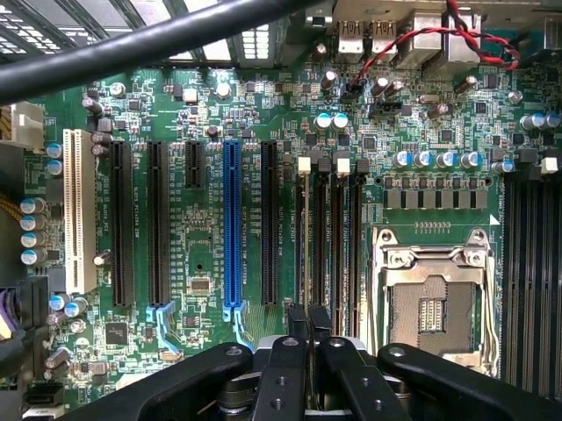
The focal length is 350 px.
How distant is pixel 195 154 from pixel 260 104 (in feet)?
0.15

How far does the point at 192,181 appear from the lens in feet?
0.61

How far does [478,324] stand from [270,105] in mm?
178

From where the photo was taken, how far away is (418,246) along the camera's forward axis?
0.20 m

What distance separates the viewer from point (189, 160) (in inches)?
7.38

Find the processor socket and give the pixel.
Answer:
(433,306)

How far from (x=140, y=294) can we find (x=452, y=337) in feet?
0.60

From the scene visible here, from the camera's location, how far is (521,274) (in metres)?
0.21

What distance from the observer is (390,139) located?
0.656 ft

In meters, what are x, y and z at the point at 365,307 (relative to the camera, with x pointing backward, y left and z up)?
(-0.201, -0.050, -0.054)

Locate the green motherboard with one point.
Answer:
(201, 245)

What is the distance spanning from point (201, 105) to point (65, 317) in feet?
0.46

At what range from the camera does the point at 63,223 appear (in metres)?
0.19

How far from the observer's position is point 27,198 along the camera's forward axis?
0.601 ft

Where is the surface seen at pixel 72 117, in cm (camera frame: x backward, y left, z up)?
(-19.0, 11.6, 5.4)

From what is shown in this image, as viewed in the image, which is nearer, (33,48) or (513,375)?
(33,48)

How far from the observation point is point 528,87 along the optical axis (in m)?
0.20

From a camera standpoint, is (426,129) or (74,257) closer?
(74,257)
